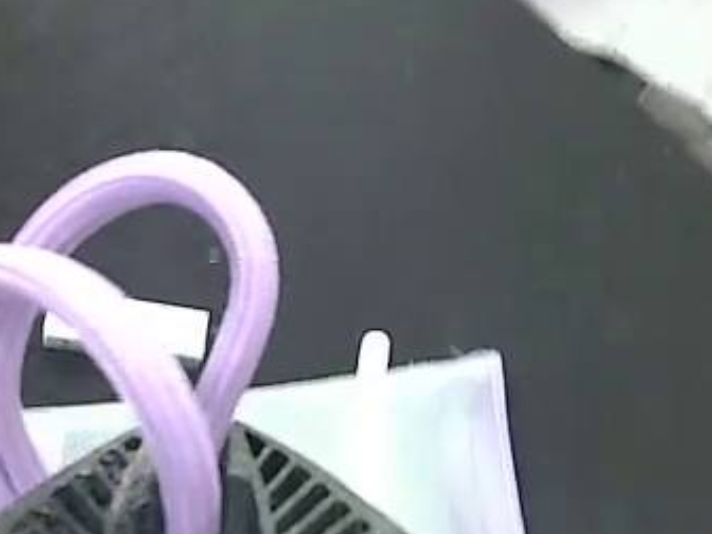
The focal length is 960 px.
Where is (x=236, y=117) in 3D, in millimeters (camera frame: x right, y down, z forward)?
(-51, -64, 409)

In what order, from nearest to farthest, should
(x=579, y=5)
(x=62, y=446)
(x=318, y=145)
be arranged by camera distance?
(x=62, y=446) → (x=318, y=145) → (x=579, y=5)

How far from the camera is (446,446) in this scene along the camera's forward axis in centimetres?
38.3

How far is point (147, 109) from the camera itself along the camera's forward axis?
398 millimetres

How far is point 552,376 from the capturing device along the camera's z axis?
0.410 metres

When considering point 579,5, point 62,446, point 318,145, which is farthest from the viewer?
point 579,5

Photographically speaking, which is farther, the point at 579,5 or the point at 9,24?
the point at 579,5

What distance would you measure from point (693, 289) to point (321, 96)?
0.608 feet

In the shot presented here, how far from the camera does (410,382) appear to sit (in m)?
0.388

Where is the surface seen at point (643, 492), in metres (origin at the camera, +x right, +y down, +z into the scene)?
(0.115, 0.091, 0.403)

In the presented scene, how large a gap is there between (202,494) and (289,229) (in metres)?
0.282

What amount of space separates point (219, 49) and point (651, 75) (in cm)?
25.8

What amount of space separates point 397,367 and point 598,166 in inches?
5.60

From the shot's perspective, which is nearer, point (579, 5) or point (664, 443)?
point (664, 443)

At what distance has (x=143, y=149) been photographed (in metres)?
0.391

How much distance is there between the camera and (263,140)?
16.10 inches

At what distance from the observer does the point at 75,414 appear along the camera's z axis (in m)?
0.343

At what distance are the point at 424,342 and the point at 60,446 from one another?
0.151m

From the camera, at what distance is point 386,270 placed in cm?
40.5

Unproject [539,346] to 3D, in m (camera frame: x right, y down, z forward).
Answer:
(0.076, 0.033, 0.413)

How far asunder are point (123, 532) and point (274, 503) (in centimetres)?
1.8

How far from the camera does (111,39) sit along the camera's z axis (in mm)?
405

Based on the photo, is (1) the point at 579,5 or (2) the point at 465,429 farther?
(1) the point at 579,5
